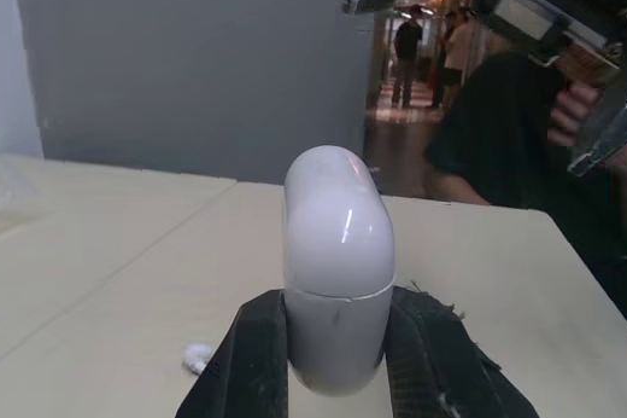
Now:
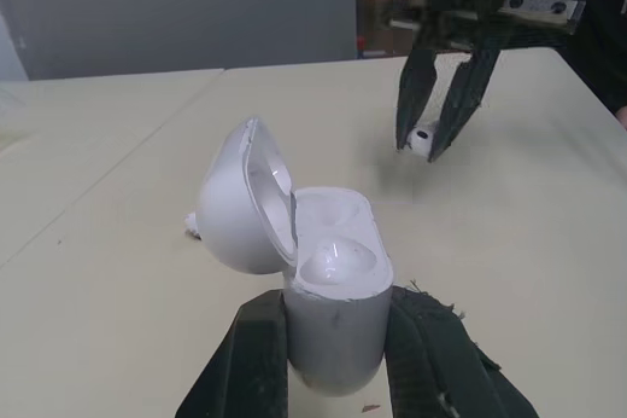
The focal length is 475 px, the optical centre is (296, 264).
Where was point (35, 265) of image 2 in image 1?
[18, 364]
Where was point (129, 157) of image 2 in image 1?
[130, 259]
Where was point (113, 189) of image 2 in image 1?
[110, 291]
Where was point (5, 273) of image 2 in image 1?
out of view
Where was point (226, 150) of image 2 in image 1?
moved
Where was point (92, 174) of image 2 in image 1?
[91, 272]
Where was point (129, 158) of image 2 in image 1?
[130, 260]
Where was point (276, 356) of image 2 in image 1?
on the gripper
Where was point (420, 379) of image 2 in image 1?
on the gripper
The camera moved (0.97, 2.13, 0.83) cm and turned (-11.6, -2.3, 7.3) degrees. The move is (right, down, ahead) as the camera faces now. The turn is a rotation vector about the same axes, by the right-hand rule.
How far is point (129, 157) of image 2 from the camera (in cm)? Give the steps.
Same point in image 1: (130, 259)
Lens distortion: small
With the camera's turn undone = (130, 259) rotated by (11.6, 2.3, -7.3) degrees = (143, 183)
Parallax in y = 183 - 157 = 26 px
Pixels from centre = 183 - 264 = -81 px
Depth = (focal length * move down - pixels from centre * move ahead) / parallax = (475 * 2.13 - (-81) * 0.83) / 26 = (1011.75 - (-67.23)) / 26 = 1078.98 / 26 = 41.5 cm
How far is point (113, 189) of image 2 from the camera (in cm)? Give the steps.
Same point in image 1: (110, 291)
Lens distortion: small
With the camera's turn undone = (110, 291) rotated by (11.6, 2.3, -7.3) degrees = (130, 217)
Parallax in y = 217 - 189 = 28 px
Pixels from centre = 217 - 264 = -47 px
Depth = (focal length * move down - pixels from centre * move ahead) / parallax = (475 * 2.13 - (-47) * 0.83) / 28 = (1011.75 - (-39.01)) / 28 = 1050.76 / 28 = 37.5 cm
